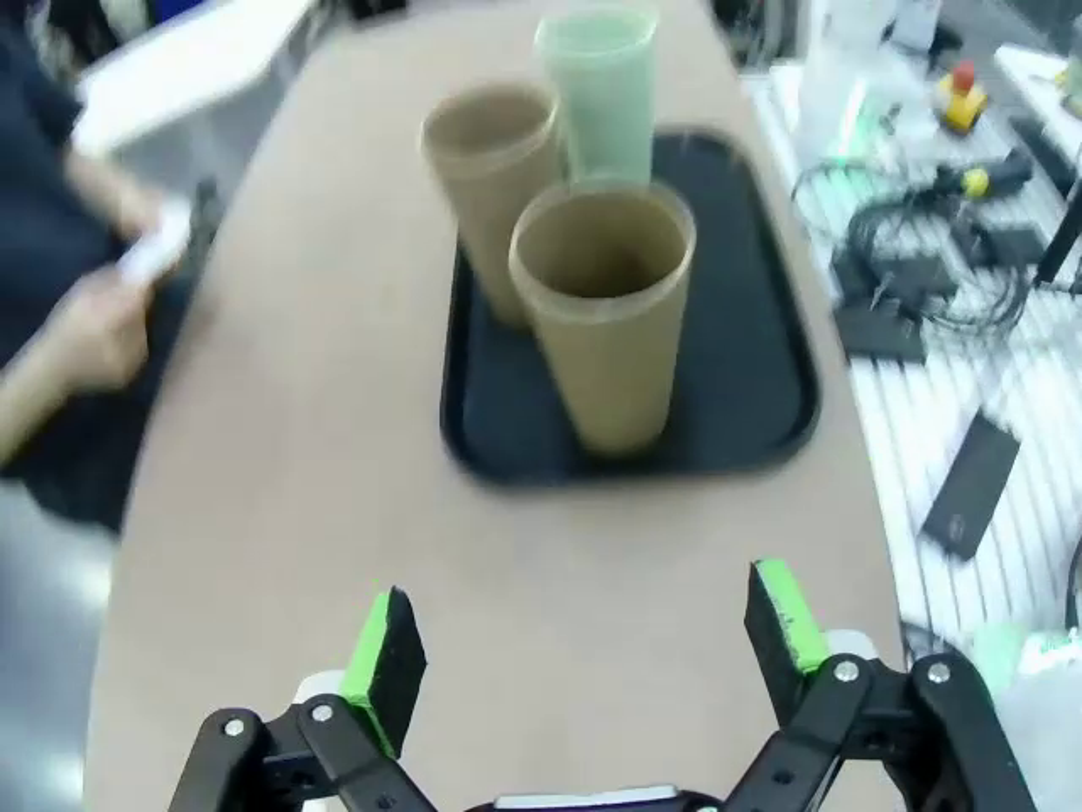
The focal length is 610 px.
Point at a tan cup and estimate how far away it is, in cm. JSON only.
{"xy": [602, 252], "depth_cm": 33.1}
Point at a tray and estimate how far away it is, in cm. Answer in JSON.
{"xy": [746, 393], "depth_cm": 40.6}
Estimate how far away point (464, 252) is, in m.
0.503
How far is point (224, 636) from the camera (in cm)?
38.3
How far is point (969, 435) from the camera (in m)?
0.491
